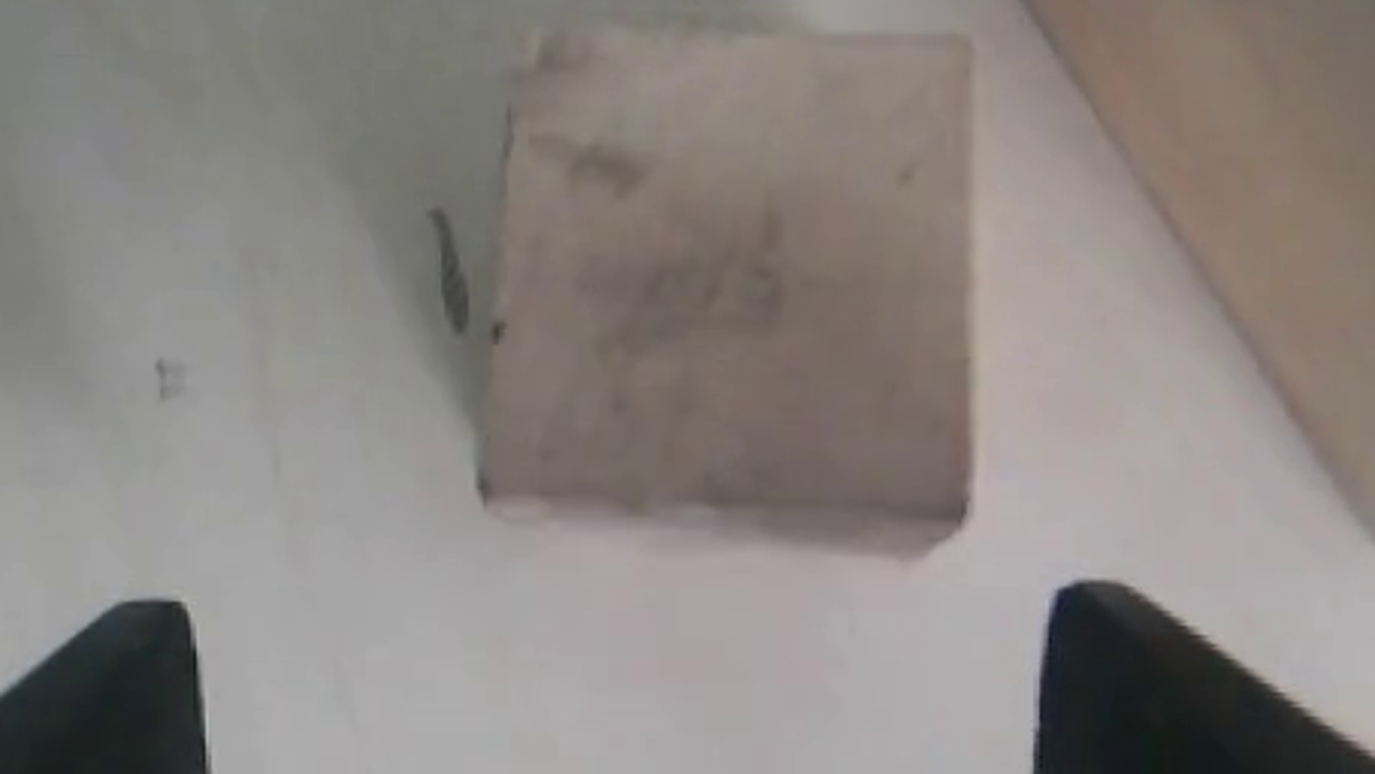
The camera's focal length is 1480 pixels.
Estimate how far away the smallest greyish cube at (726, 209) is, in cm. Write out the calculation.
Real size: about 4.0 cm
Endpoints: (716, 509), (732, 32)
Size in pixels = sqrt((732 - 716)^2 + (509 - 32)^2) = 477 px
Distance from the camera = focal length * real size / size in pixels = 1480 * 4.0 / 477 = 12.4 cm
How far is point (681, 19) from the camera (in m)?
0.168
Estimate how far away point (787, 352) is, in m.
0.117
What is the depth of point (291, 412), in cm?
15.9
